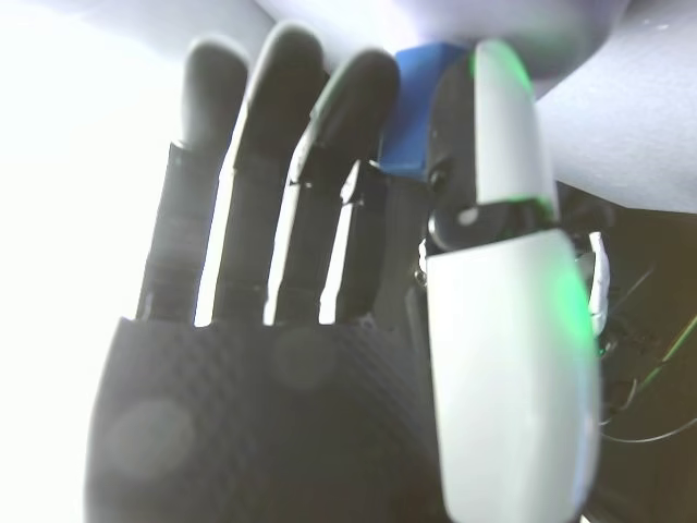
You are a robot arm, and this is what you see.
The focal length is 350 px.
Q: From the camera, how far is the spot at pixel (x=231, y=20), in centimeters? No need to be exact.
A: Estimated at 35 centimeters.
